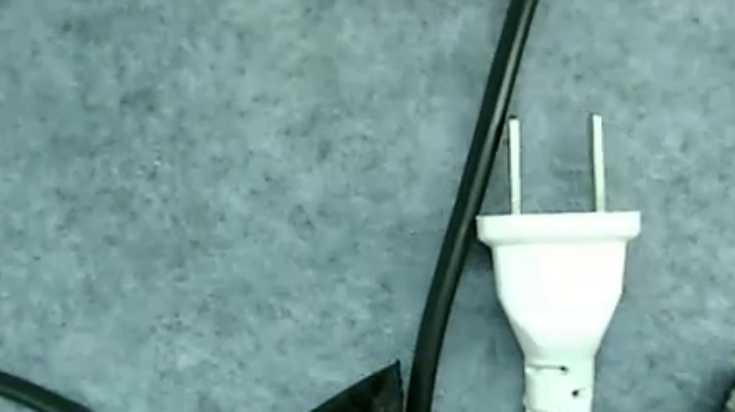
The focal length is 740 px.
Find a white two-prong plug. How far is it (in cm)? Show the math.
Pixel: (559, 262)
Edge pixels: (495, 270), (618, 299)
Apparent size = √((618 − 495)² + (299 − 270)²) = 126 px
Actual size ≈ 2.0 cm
Distance = focal length × actual size ÷ apparent size = 740 × 2.0 ÷ 126 = 11.7 cm
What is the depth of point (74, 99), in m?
0.139
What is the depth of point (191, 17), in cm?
13.6
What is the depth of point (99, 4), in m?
0.138
